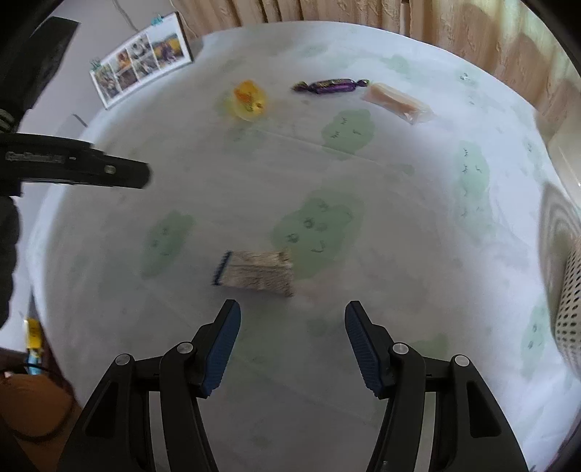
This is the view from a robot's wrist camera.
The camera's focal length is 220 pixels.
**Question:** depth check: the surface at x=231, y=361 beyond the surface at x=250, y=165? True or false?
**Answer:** false

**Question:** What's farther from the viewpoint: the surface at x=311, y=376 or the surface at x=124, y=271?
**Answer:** The surface at x=124, y=271 lies farther out.

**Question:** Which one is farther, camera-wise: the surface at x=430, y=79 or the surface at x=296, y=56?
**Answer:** That would be the surface at x=296, y=56.

